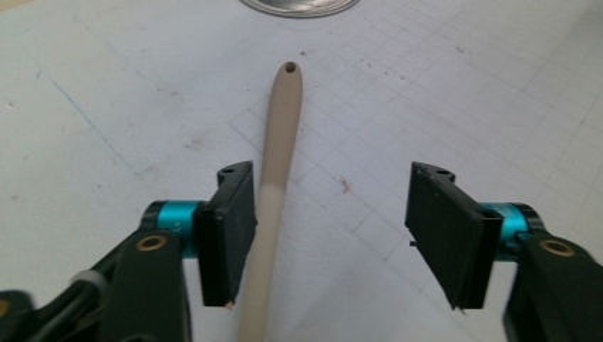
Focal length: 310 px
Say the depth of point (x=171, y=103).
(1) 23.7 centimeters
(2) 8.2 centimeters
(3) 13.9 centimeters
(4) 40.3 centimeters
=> (1) 23.7 centimeters
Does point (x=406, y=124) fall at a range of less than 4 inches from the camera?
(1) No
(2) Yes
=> (1) No
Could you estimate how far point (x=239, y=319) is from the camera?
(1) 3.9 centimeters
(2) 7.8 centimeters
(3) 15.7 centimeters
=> (3) 15.7 centimeters
